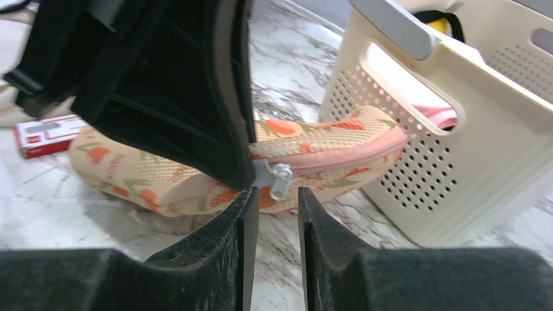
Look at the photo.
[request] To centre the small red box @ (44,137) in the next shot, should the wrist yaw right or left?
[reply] left
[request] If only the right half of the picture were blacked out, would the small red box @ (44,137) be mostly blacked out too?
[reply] no
